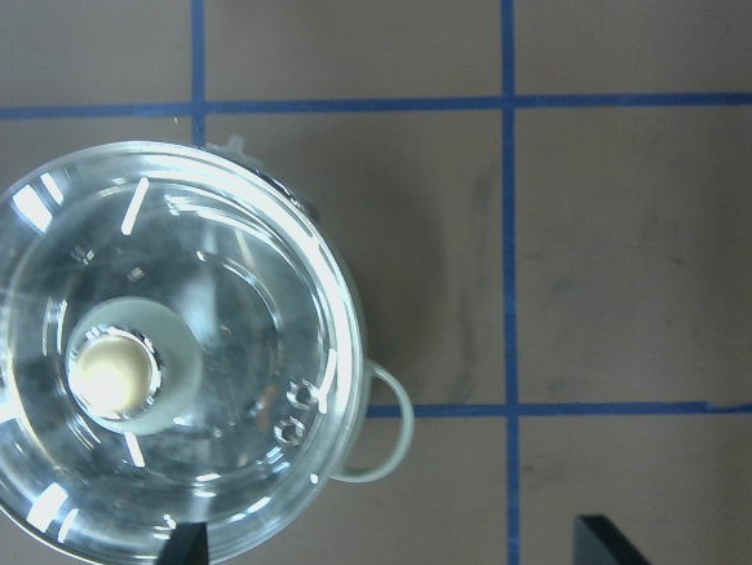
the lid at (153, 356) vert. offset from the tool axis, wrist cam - up 2.3 centimeters
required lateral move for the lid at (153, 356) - left
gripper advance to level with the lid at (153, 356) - 13.8 centimeters
